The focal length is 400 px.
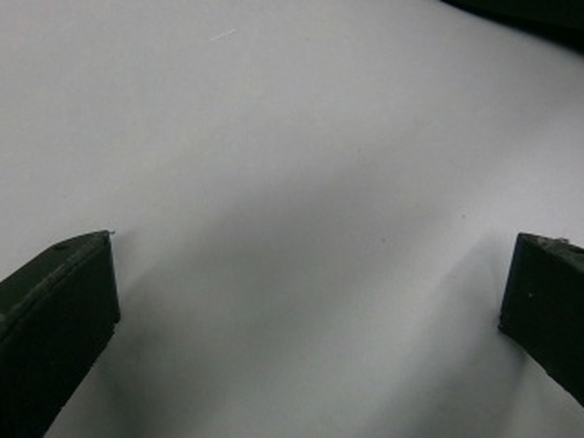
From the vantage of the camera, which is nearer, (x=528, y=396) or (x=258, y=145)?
(x=528, y=396)

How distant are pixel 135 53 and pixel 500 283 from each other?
0.458 feet

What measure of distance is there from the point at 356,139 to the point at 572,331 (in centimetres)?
7.7

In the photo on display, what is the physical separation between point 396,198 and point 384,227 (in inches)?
0.42

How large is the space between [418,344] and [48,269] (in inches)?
3.34

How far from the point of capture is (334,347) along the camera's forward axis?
0.100m

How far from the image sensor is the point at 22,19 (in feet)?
0.477

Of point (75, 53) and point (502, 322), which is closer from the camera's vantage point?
point (502, 322)

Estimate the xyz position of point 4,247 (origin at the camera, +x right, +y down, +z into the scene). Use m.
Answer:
(-0.081, 0.008, 0.107)

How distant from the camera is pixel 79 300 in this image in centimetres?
7.1

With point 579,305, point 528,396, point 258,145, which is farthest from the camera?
point 258,145

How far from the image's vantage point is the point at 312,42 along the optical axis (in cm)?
14.5

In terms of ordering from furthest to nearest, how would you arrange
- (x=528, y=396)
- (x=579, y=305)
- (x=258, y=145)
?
(x=258, y=145) > (x=528, y=396) > (x=579, y=305)

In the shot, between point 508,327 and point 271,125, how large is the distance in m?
0.088

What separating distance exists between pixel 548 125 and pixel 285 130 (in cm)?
8.6

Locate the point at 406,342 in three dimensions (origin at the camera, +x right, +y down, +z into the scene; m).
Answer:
(0.029, 0.031, 0.101)

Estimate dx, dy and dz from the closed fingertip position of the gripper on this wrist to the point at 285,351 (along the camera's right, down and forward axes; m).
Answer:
(-0.006, 0.025, -0.015)

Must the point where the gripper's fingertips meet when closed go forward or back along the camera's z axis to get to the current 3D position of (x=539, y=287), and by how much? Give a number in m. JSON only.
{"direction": "back", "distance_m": 0.034}

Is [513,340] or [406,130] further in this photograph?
[406,130]

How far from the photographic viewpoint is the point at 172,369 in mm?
96

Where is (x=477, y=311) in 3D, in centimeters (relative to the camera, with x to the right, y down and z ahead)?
(4.8, 2.4, 10.5)

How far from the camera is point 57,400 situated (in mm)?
65

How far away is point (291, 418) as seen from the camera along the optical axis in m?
0.093

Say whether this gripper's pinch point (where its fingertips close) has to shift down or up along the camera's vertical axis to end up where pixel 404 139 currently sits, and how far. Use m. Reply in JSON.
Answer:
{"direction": "up", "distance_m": 0.033}

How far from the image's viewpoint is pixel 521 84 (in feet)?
0.459

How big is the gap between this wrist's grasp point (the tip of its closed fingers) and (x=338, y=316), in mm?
22

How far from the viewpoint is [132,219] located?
0.112 metres
